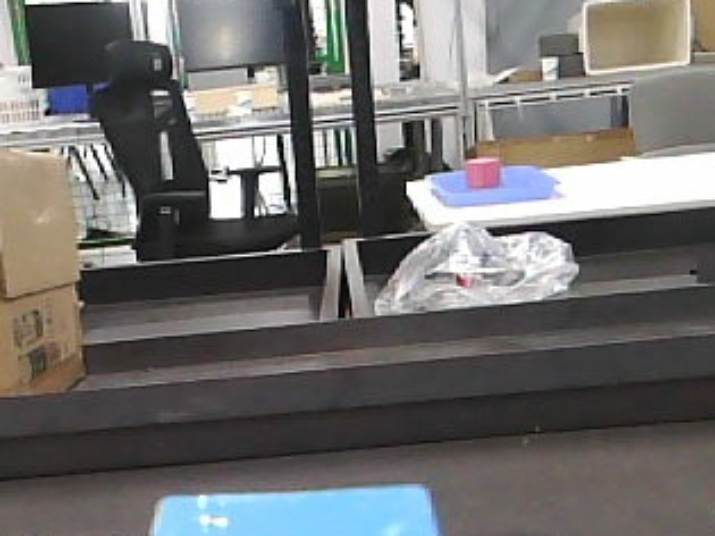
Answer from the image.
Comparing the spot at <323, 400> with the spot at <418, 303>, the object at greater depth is the spot at <418, 303>.
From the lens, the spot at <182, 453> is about 0.944 metres away.
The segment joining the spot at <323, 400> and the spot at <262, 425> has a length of 0.057 metres.
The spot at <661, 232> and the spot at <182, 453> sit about 1.174 metres from each other.
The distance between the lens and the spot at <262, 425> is 0.939 metres.
